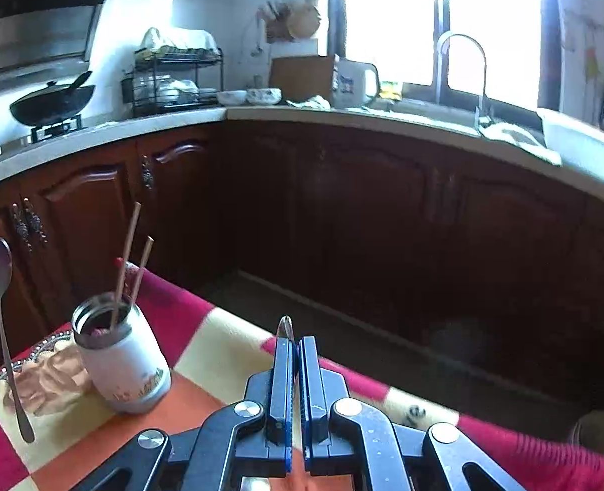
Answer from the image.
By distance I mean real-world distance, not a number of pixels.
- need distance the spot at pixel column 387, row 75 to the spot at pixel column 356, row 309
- Close to 109.1 centimetres.
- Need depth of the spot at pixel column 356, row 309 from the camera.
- Looks like 113.6 centimetres.
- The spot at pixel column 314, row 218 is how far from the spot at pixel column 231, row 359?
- Close to 76.5 centimetres.
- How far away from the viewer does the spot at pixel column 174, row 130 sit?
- It's roughly 95.0 centimetres from the lens.
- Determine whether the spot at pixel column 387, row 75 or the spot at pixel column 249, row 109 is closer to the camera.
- Going with the spot at pixel column 249, row 109.
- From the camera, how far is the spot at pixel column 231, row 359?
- Close to 36.4 centimetres.
